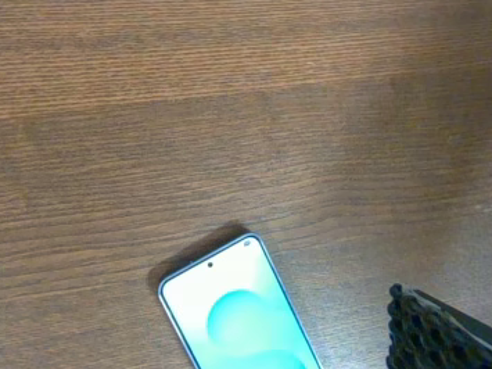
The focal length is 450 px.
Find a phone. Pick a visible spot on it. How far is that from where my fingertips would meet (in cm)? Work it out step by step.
Where the fingertips would meet: at (179, 315), depth ≈ 9.5 cm
Phone: at (225, 296), depth ≈ 27.1 cm
Ahead = object depth - fingertip depth = 27.1 - 9.5 = 17.6 cm
Right of the fingertips ≈ 2.6 cm
Down from the fingertips ≈ 5.1 cm
Total distance = √(ahead² + right² + down²) = √(17.6² + 2.6² + 5.1²) = 18.5 cm
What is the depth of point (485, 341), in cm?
7.1
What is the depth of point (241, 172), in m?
0.282
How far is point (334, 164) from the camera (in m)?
0.295
